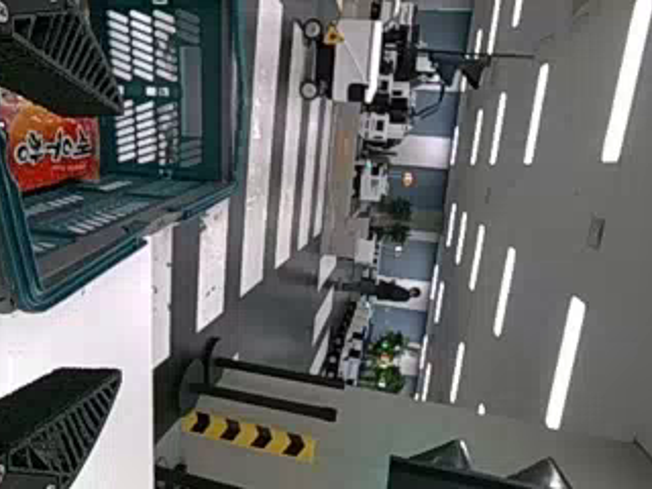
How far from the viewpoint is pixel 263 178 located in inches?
137.86

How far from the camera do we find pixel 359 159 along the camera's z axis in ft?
30.25

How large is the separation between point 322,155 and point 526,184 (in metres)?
2.71

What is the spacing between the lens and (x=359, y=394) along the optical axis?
10.095ft

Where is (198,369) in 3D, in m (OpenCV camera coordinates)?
(-0.765, 0.750, 2.586)

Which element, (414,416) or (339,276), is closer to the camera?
(414,416)

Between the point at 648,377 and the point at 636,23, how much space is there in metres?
2.62

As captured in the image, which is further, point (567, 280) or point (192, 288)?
point (567, 280)

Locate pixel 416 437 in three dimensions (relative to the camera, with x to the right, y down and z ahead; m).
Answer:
(0.536, 1.157, 2.703)

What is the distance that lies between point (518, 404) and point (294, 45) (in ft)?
14.59

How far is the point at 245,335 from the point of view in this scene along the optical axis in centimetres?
359.8

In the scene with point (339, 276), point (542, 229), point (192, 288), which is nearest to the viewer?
point (192, 288)

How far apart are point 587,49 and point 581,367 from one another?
3079 mm

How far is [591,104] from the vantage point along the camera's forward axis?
13.954 ft

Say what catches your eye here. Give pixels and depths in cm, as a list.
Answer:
- black-and-yellow striped bar [249,432]: 249.3 cm
- white wheeled cart [359,62]: 410.9 cm

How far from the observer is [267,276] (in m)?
4.03

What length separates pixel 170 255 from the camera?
7.081 ft

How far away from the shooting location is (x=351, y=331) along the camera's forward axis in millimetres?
10701
